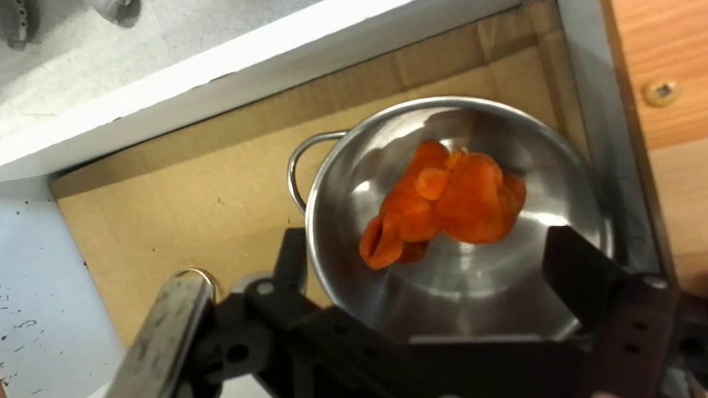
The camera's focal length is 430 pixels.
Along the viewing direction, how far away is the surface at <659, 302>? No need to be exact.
Approx. 11 centimetres.
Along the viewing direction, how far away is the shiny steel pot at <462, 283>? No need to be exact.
Approx. 22 centimetres.
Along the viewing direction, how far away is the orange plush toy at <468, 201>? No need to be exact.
Approx. 18 centimetres.
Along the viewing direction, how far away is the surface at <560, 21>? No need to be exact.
Approx. 18 centimetres.
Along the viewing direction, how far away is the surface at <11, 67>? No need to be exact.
Approx. 94 centimetres.
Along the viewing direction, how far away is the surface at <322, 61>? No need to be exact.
Approx. 19 centimetres.
